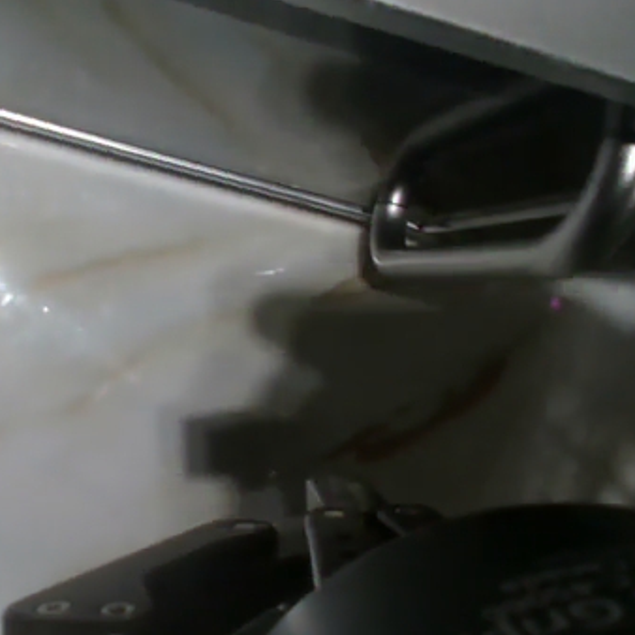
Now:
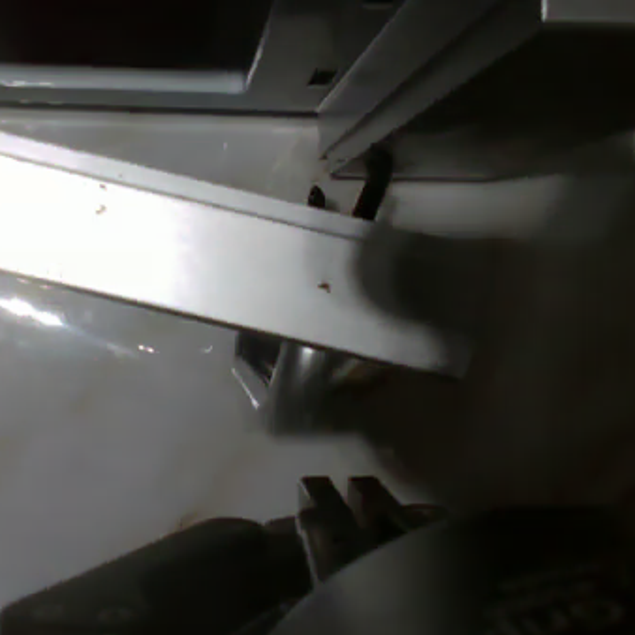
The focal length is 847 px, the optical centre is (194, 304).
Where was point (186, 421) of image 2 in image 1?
[186, 446]
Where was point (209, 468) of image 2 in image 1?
[199, 500]
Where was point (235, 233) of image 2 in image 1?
moved
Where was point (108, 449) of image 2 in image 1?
[97, 459]
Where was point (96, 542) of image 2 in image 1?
[63, 555]
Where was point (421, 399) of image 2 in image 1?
[426, 470]
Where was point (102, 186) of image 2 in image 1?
moved
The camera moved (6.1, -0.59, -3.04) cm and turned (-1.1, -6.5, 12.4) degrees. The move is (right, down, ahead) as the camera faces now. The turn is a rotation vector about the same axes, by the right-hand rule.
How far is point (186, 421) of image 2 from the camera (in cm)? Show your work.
In image 1: (186, 446)
Lens distortion: small
Corrected for the turn = (186, 446) rotated by (1.1, 6.5, -12.4) degrees = (311, 418)
Parallax in x = 311 - 186 = 125 px
Pixels from centre = 311 - 194 = 117 px
Depth = (focal length × move right - pixels from centre × move ahead) / parallax = (847 × 6.1 - 117 × (-3.04)) / 125 = (5166.7 - (-355.68)) / 125 = 5522.38 / 125 = 44.2 cm
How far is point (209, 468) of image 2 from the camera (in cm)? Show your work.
In image 1: (199, 500)
Lens distortion: small
Corrected for the turn = (199, 500) rotated by (1.1, 6.5, -12.4) degrees = (335, 469)
Parallax in x = 335 - 209 = 126 px
Pixels from centre = 335 - 194 = 141 px
Depth = (focal length × move right - pixels from centre × move ahead) / parallax = (847 × 6.1 - 141 × (-3.04)) / 126 = (5166.7 - (-428.64)) / 126 = 5595.34 / 126 = 44.4 cm
